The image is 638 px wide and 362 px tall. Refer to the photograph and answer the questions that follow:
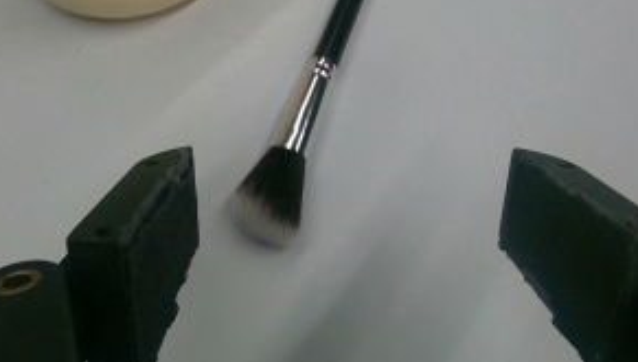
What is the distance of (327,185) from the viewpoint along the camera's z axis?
0.182 m

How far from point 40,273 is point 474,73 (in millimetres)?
186

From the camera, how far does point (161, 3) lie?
0.210m

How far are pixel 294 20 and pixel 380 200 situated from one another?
98 millimetres

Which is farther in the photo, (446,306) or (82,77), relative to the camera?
(82,77)

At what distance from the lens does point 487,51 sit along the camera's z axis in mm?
212

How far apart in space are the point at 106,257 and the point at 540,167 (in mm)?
76

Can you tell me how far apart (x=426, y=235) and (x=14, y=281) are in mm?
134

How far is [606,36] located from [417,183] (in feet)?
0.400

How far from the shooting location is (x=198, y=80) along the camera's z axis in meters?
0.204

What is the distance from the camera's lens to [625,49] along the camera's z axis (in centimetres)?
21.4

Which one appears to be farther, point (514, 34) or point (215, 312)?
point (514, 34)

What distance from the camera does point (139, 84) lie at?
203 millimetres

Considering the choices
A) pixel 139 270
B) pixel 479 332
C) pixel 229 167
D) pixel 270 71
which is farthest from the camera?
pixel 270 71

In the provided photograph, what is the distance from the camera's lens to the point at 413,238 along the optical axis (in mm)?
173

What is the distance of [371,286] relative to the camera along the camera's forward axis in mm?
165

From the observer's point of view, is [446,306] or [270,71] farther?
[270,71]

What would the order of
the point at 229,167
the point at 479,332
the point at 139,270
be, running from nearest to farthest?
the point at 139,270, the point at 479,332, the point at 229,167

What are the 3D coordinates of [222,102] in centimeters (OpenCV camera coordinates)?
(-4.1, -3.3, 19.9)

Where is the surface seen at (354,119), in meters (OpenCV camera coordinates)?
(0.014, -0.025, 0.195)

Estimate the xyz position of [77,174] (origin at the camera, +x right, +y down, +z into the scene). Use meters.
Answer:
(-0.094, -0.003, 0.183)

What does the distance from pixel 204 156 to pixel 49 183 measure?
60 mm

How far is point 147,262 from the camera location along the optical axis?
2.92 inches
